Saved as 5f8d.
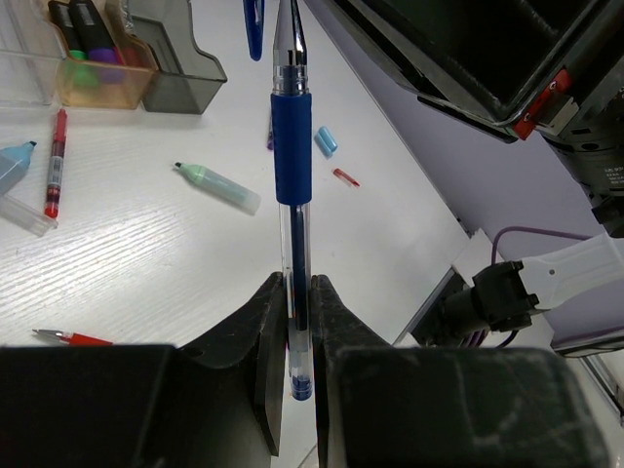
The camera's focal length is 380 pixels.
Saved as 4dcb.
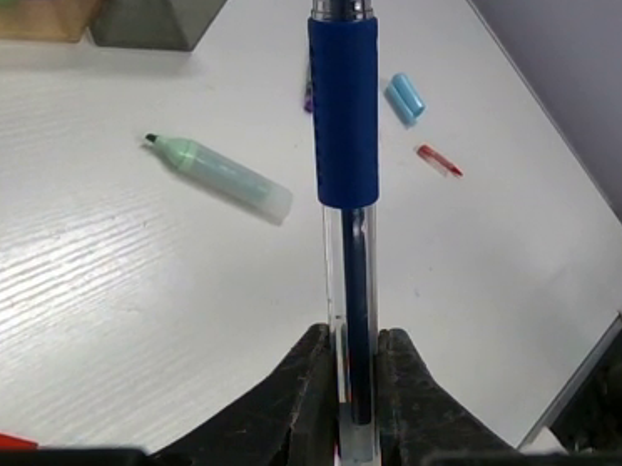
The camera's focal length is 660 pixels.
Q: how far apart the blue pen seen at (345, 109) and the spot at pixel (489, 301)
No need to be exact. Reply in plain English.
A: ~47 centimeters
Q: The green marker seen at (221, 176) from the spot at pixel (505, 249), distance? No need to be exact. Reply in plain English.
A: I'd say 29 centimeters.
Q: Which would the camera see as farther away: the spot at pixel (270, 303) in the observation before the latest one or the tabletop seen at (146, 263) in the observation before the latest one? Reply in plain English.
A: The tabletop seen at (146, 263) in the observation before the latest one lies farther out.
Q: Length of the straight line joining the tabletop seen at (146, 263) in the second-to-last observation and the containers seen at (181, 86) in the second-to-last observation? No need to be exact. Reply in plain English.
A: Close to 19 centimeters.
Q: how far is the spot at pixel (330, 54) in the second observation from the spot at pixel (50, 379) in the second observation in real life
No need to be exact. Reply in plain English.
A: Around 29 centimeters, point to point.
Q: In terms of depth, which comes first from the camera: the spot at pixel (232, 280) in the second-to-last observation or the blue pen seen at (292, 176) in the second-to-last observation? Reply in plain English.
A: Pretty sure it's the blue pen seen at (292, 176) in the second-to-last observation.
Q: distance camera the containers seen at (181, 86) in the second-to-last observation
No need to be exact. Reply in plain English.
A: 41 centimeters, roughly.
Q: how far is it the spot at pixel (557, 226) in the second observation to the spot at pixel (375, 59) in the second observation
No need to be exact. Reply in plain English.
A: Just about 61 centimeters.
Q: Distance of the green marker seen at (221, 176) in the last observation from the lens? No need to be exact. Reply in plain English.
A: I'd estimate 44 centimeters.
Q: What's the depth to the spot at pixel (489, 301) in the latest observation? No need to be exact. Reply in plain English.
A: 54 centimeters or so.
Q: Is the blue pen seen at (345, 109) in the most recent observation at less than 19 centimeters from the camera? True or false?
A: true
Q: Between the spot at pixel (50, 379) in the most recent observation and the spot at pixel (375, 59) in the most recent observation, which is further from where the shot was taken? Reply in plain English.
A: The more distant is the spot at pixel (50, 379) in the most recent observation.
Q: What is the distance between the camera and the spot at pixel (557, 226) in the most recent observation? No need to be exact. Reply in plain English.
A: About 66 centimeters.
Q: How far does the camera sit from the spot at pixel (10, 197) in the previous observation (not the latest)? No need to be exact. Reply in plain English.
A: Looks like 30 centimeters.
